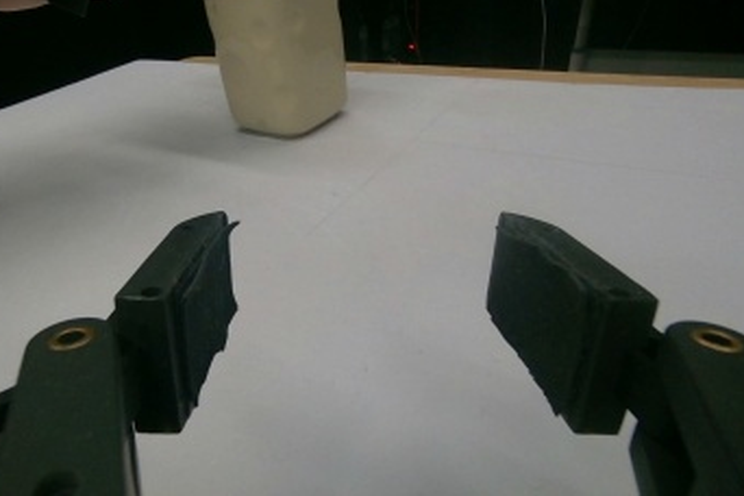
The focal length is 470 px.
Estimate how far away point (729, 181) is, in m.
0.24
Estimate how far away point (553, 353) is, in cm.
8.0
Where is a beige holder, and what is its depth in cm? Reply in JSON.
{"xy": [275, 25], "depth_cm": 31.8}
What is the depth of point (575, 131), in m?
0.32
